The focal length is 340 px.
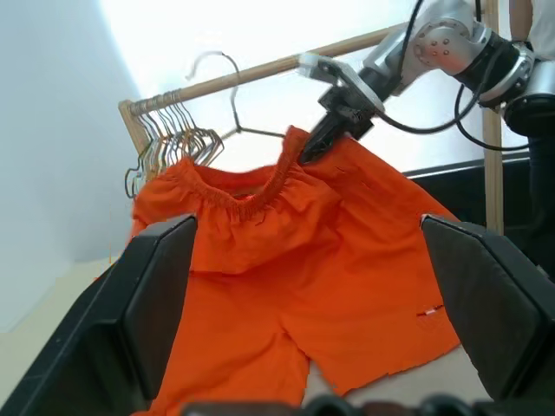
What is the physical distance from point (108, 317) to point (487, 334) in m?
0.078

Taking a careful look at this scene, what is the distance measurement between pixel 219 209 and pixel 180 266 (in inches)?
11.99

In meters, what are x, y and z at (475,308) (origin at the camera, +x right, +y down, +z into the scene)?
(0.046, 0.023, 0.077)

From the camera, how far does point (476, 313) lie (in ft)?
0.253

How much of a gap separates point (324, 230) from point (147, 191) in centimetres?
21.6

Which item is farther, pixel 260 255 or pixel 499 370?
pixel 260 255

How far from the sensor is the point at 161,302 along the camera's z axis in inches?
2.90

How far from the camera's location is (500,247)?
2.96 inches

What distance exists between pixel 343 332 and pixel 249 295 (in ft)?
0.415

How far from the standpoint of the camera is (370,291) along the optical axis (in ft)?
1.373

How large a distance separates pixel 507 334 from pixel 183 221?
80mm

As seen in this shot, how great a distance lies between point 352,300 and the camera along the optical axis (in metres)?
0.417

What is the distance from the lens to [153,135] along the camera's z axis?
0.771 metres

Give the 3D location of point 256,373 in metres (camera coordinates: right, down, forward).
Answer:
(-0.022, 0.179, 0.366)

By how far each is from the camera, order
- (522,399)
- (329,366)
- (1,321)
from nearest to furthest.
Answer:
(522,399) → (329,366) → (1,321)

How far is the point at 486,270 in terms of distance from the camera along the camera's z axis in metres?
0.074

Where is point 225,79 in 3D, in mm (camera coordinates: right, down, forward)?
(-111, -284, 742)

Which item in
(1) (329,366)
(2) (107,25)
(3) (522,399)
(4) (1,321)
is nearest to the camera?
(3) (522,399)

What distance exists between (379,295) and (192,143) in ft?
1.883

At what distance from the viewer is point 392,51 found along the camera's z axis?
0.376 m

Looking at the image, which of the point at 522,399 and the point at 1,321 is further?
the point at 1,321

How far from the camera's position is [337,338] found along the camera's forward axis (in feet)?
1.245

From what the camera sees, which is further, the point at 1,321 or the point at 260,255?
the point at 1,321
